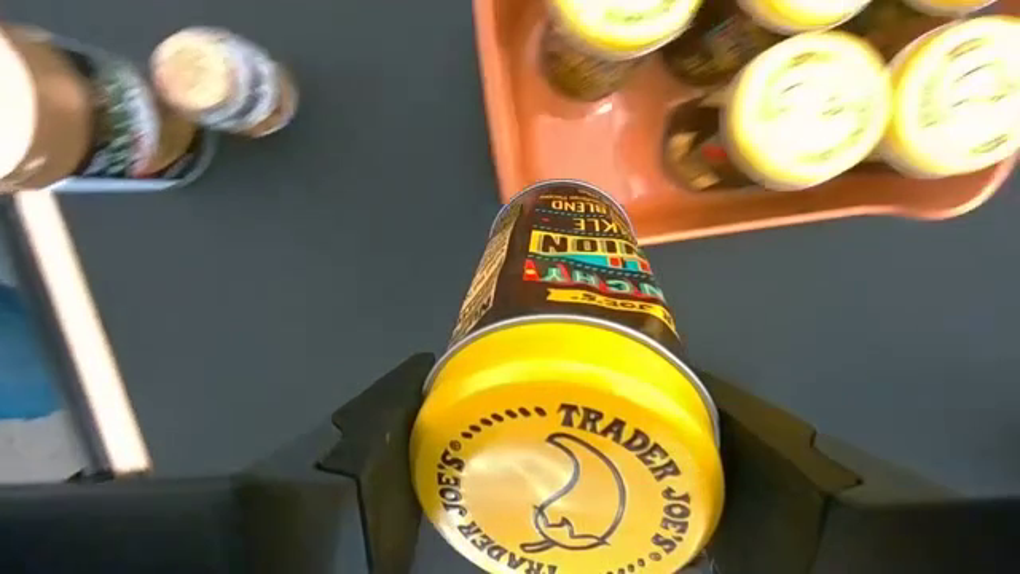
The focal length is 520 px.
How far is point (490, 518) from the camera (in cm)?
7.8
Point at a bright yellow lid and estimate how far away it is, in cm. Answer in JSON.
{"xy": [568, 475], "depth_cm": 7.3}
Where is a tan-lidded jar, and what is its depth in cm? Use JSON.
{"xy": [220, 82], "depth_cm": 21.2}
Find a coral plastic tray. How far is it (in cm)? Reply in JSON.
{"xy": [561, 137], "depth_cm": 27.4}
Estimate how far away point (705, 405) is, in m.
0.074
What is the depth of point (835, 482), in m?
0.059
